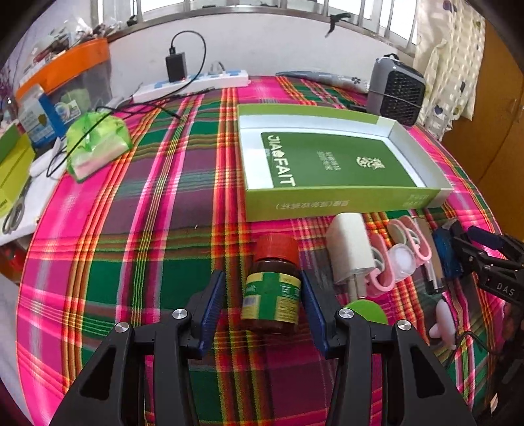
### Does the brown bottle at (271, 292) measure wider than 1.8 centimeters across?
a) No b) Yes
b) Yes

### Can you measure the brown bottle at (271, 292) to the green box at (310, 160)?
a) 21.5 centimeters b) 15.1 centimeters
b) 15.1 centimeters

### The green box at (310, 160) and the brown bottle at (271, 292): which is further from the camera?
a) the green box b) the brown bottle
a) the green box

